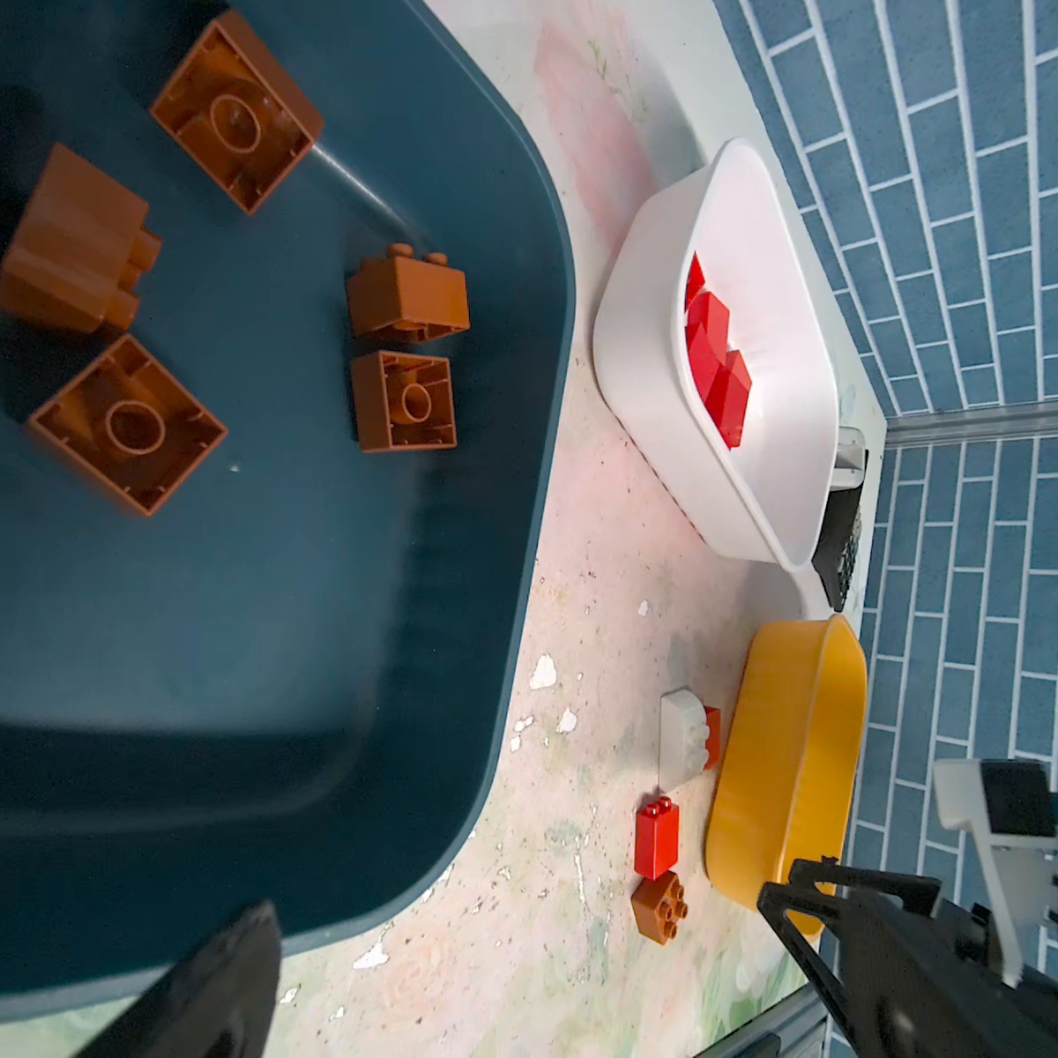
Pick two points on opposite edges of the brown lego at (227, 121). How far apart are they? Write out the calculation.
True span ~ 3.6 cm
Edges: (191, 155), (283, 69)
Span in pixels = sqrt((283 - 191)**2 + (155 - 69)**2) = 126 px
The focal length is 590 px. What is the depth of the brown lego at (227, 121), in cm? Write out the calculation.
Depth = focal length * true span / span in pixels = 590 * 3.6 / 126 = 16.9 cm
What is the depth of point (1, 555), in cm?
15.4
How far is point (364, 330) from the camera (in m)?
0.22
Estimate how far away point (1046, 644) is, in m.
0.75
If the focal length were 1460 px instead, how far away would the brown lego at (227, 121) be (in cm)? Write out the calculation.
Depth = focal length * true span / span in pixels = 1460 * 3.6 / 126 = 41.7 cm
